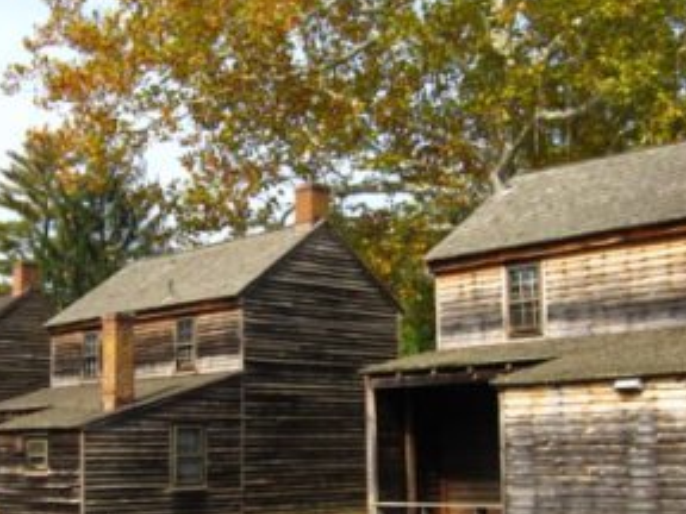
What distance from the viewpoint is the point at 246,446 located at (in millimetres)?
31900

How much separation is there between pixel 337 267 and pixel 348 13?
945 centimetres

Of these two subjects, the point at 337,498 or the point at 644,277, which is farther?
the point at 337,498

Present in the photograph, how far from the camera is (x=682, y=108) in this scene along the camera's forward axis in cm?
3495

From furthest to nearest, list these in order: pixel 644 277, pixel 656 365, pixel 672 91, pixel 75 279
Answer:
1. pixel 75 279
2. pixel 672 91
3. pixel 644 277
4. pixel 656 365

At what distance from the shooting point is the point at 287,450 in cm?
3292

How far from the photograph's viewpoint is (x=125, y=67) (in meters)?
37.0

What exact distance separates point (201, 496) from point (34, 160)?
38.7 meters

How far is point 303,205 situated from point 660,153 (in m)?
11.8

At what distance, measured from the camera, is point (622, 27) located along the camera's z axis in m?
36.3

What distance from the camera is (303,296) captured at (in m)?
33.9

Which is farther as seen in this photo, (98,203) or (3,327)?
(98,203)

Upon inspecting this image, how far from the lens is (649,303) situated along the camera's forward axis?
23.5 meters

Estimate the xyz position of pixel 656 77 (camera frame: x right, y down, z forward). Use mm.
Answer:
(9101, -5218, 35569)

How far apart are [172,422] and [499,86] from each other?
49.4ft

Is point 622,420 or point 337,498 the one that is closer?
point 622,420

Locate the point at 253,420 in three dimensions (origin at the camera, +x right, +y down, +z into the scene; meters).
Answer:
(-2.41, 4.39, 32.15)

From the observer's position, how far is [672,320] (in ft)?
75.8

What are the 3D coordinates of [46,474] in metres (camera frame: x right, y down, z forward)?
(-7.65, 5.62, 30.59)

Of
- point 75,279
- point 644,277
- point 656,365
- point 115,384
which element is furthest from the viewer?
point 75,279

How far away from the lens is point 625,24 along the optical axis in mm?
36307

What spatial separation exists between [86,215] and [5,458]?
1249 inches

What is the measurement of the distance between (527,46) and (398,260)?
8.29m
